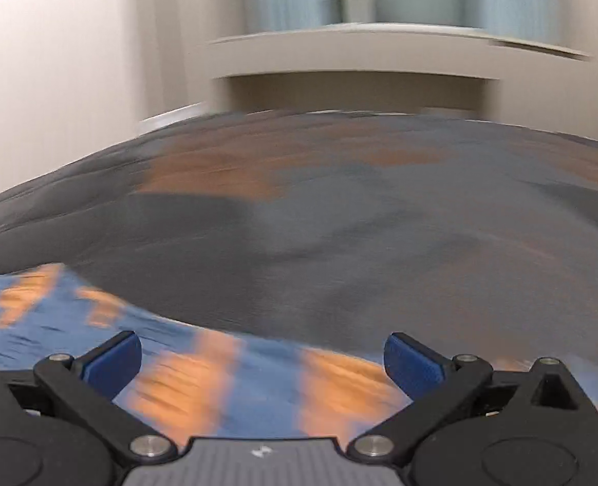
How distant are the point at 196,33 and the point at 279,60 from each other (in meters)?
0.470

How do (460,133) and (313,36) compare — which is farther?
(313,36)

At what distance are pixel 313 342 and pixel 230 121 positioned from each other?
0.962 metres

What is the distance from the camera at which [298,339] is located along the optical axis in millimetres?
247

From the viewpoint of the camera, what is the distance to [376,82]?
184.1 centimetres

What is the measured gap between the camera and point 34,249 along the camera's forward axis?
1.242 feet

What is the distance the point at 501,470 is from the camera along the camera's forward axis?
4.9cm

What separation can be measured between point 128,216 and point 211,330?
27.9cm

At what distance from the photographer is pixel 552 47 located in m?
1.238

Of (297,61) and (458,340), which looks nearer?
(458,340)

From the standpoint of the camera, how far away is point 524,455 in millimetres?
50

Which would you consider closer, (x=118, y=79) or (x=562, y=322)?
(x=562, y=322)

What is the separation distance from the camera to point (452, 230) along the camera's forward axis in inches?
15.45

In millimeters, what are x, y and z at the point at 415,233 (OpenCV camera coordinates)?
(122, -10, 387)

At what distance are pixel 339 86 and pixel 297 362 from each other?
6.318 feet

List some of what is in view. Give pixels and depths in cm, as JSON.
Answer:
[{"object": "pants", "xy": [207, 380], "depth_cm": 20.0}]

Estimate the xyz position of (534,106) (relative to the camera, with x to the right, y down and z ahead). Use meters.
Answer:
(1.058, -0.595, 1.379)

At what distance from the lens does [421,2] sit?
192.1 centimetres
